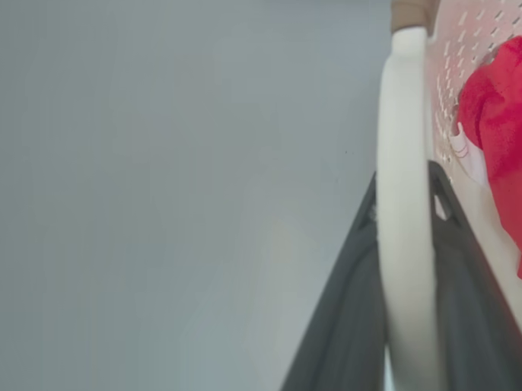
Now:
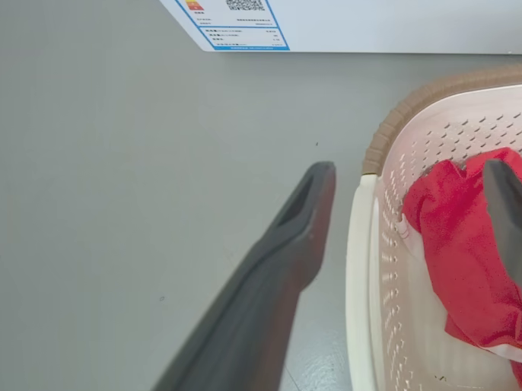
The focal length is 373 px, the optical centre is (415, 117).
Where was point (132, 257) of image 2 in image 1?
[203, 154]
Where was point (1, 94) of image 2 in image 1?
[73, 30]
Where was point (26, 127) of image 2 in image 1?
[99, 56]
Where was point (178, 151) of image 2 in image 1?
[230, 68]
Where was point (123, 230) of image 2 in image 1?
[193, 133]
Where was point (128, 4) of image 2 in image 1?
out of view
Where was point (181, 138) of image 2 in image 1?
[232, 58]
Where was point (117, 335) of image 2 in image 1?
[198, 213]
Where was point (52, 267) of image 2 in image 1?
[139, 165]
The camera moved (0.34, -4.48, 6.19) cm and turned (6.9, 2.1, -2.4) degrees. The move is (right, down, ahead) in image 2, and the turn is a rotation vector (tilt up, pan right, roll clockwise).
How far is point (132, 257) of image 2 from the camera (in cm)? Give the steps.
Same point in image 1: (203, 154)
Lens distortion: too large to triangulate
Depth by eye: about 30.8 cm
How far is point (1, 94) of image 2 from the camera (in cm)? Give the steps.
Same point in image 1: (73, 30)
Lens distortion: too large to triangulate
Depth by eye: about 34.7 cm
